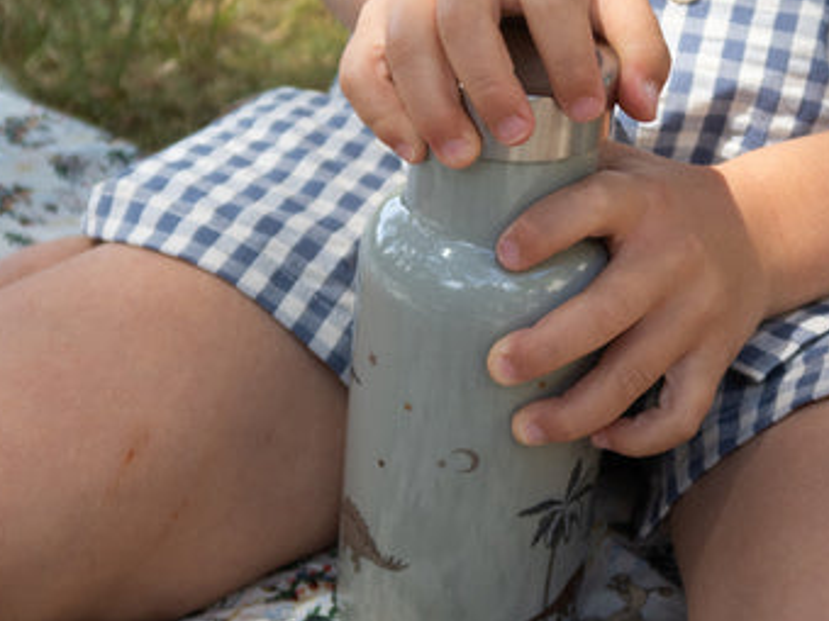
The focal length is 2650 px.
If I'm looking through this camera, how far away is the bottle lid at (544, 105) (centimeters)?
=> Somewhere near 69.3 cm.
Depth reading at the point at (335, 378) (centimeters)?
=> 81.7 cm.
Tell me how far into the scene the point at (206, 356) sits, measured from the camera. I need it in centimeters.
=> Close to 79.0 cm.
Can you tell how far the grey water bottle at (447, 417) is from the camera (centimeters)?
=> The grey water bottle at (447, 417) sits about 72.7 cm away.
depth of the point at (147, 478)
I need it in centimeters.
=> The point at (147, 478) sits about 77.2 cm away.
